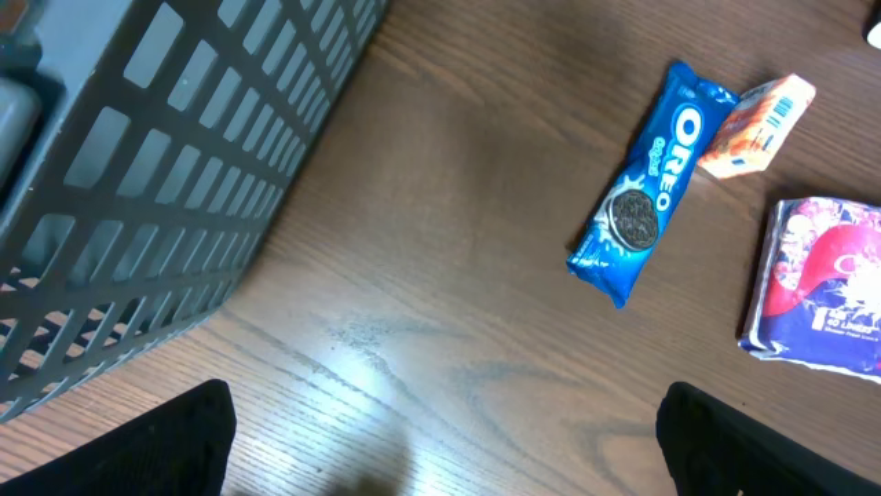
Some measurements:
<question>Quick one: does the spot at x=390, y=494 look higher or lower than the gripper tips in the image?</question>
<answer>Lower.</answer>
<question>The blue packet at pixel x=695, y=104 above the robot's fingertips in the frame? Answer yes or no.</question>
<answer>Yes.</answer>
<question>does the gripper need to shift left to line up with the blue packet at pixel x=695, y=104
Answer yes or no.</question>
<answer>No.</answer>
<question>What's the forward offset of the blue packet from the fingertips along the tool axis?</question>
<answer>About 29.6 cm.</answer>
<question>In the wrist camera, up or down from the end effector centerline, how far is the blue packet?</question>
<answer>Up 2.0 cm.</answer>
